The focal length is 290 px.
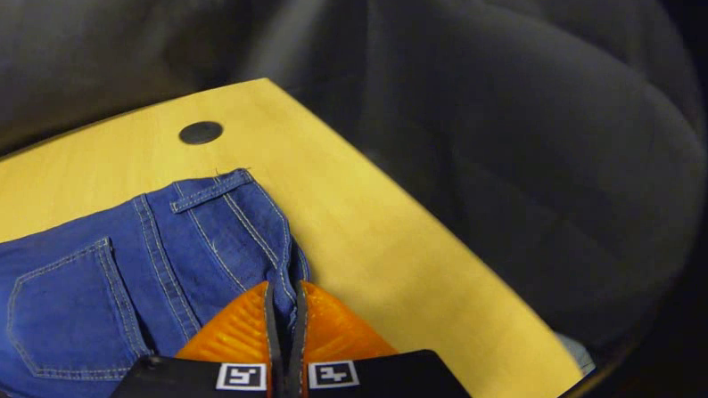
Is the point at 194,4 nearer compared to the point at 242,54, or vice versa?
the point at 194,4

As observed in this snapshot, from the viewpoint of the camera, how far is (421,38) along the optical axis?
0.502 meters

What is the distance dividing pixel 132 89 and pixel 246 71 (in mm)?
210

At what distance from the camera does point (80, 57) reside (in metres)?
0.205

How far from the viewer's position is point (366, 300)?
18.3 cm

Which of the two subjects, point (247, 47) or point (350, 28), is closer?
point (247, 47)

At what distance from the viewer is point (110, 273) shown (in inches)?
5.59

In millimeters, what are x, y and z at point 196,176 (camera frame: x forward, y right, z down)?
(248, -153, -22)

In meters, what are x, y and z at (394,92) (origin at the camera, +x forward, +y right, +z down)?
(0.607, 0.102, -0.269)

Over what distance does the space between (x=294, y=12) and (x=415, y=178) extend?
0.482 m

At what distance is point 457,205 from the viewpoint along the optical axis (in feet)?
2.022

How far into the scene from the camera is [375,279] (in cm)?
19.6

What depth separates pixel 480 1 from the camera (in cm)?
38.4

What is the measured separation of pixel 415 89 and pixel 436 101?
58 millimetres

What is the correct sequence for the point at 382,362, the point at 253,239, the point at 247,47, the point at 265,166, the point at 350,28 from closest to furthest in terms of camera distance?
the point at 382,362 < the point at 253,239 < the point at 265,166 < the point at 247,47 < the point at 350,28

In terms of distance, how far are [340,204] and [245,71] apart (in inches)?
14.59

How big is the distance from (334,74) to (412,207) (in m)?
0.470

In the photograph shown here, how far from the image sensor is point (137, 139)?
0.917 feet

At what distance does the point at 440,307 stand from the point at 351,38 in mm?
606

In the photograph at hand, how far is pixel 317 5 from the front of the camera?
0.438 metres

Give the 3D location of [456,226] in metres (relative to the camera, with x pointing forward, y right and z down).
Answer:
(0.640, 0.241, 0.077)

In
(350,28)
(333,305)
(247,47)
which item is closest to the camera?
(333,305)
